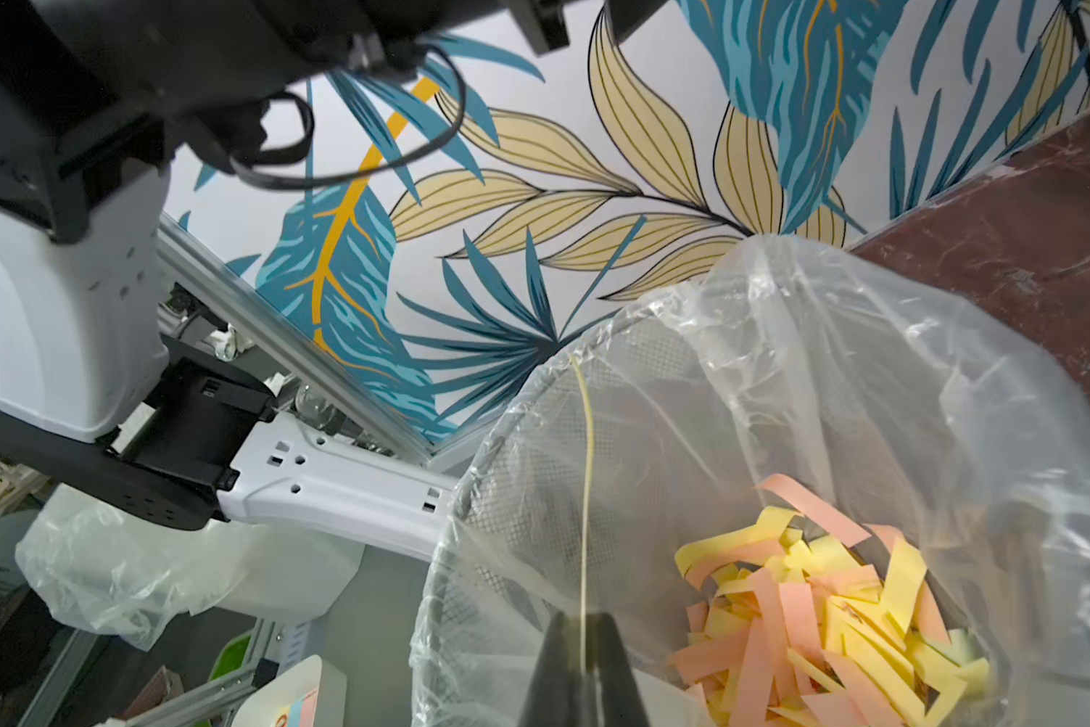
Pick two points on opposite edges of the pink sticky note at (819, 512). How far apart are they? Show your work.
Real size ≈ 6.8 cm
Endpoints: (766, 478), (861, 540)
Apparent size = √((861 - 766)² + (540 - 478)²) = 113 px
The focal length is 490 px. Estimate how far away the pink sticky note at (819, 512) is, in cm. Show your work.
Depth = focal length · real size / apparent size = 490 · 6.8 / 113 = 29.5 cm
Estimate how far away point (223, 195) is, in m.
0.50
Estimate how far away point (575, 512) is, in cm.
28.7
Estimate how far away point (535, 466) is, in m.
0.27
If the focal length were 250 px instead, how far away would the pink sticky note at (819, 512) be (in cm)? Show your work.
Depth = focal length · real size / apparent size = 250 · 6.8 / 113 = 15.0 cm
